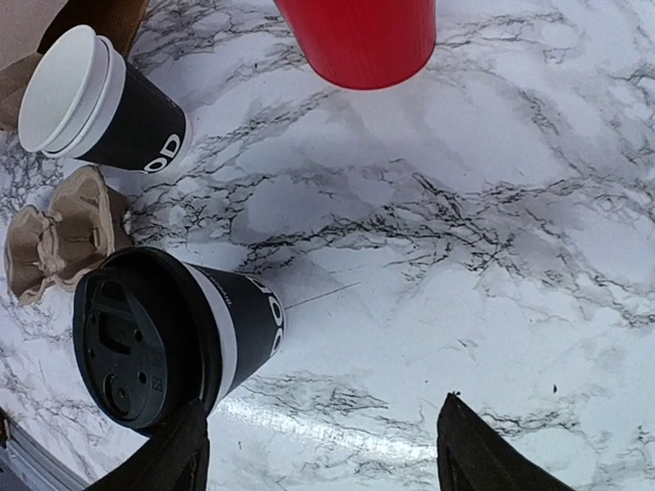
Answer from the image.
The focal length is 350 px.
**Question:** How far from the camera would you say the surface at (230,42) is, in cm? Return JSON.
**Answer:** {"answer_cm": 28}

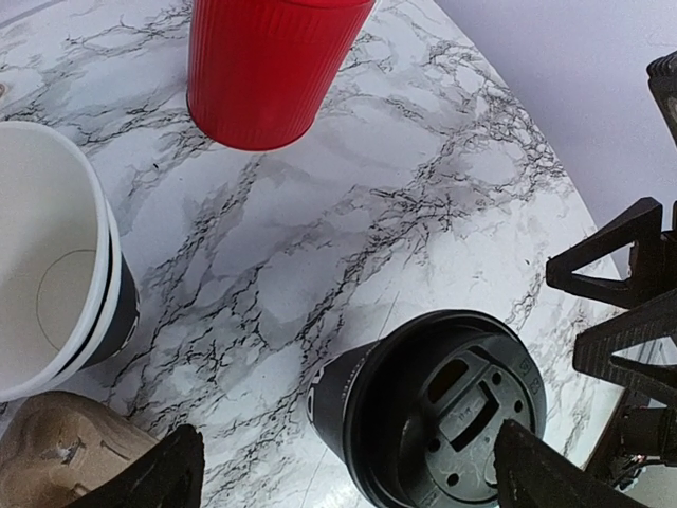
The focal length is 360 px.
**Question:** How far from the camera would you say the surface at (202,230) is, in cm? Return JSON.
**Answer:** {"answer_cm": 22}

